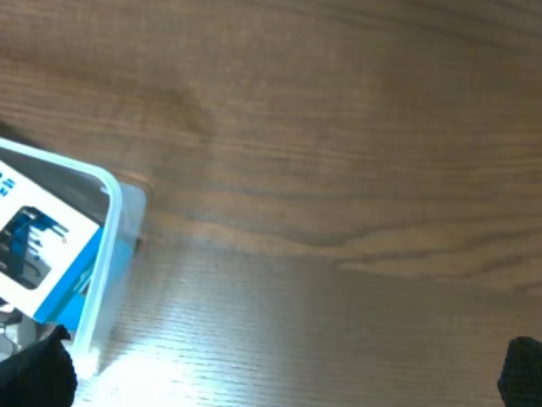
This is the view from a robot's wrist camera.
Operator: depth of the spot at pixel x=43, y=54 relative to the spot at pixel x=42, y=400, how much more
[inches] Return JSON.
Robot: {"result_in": 10.9}
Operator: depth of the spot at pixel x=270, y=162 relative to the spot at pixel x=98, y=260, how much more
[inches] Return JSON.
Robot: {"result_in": 3.8}
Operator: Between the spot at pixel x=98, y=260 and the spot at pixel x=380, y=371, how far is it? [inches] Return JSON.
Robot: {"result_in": 9.1}
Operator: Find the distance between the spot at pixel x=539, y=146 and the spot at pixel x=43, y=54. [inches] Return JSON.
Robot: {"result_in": 15.8}
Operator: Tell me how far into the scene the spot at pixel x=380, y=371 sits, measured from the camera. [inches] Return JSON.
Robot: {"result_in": 13.9}
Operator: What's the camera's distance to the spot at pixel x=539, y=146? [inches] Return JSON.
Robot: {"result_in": 13.8}
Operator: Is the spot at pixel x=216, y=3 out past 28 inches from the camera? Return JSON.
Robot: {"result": false}
